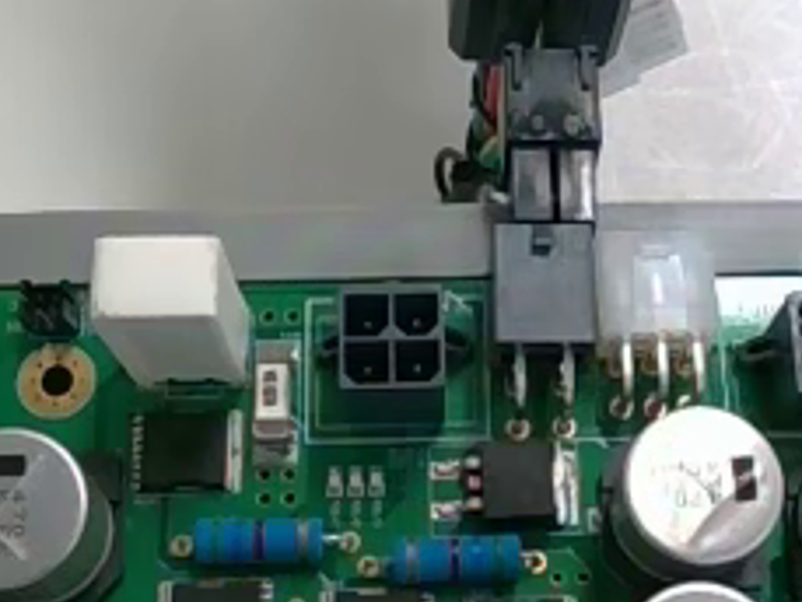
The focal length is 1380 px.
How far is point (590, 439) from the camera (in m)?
0.180
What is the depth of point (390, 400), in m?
0.177
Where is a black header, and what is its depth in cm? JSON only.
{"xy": [541, 295], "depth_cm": 17.6}
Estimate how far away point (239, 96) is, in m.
0.379
